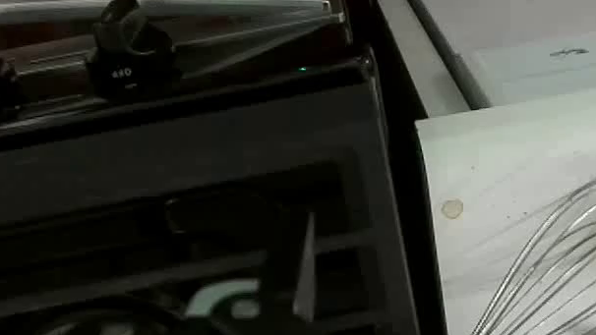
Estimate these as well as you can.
From where this photo was taken, how far away is the spot at x=447, y=317?
=> ~42.9cm.
Report the depth value at the spot at x=507, y=319.
=> ~42.8cm.
distance the spot at x=507, y=319 and the spot at x=509, y=307
=> ~0.9cm.
From where this photo was taken, how far away is the spot at x=377, y=334?
=> ~40.0cm.
Is distance camera to the spot at x=509, y=307 smaller than 20cm?
=> No.
Estimate the real-world distance between the spot at x=447, y=317 and the spot at x=376, y=237.
=> ~9.0cm.
